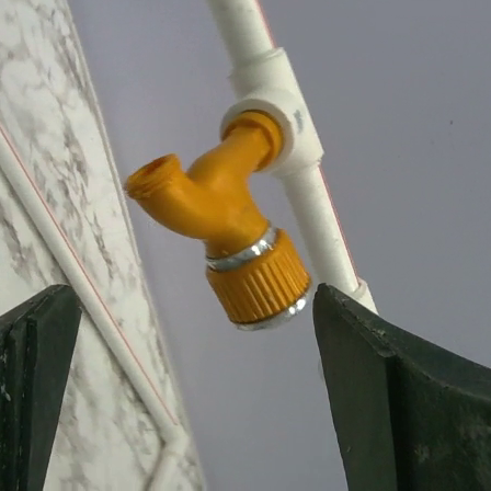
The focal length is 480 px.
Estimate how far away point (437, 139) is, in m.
0.585
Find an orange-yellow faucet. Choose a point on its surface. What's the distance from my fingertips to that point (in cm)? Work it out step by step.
Where the fingertips would meet: pixel (194, 291), depth ≈ 14.9 cm
Orange-yellow faucet: pixel (196, 200), depth ≈ 16.4 cm
Ahead = object depth - fingertip depth = 16.4 - 14.9 = 1.5 cm
Right of the fingertips ≈ 0.0 cm
Down from the fingertips ≈ -2.9 cm
Total distance = √(ahead² + right² + down²) = √(1.5² + 0.0² + (-2.9)²) = 3.3 cm
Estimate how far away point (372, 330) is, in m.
0.101
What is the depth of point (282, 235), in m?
0.193
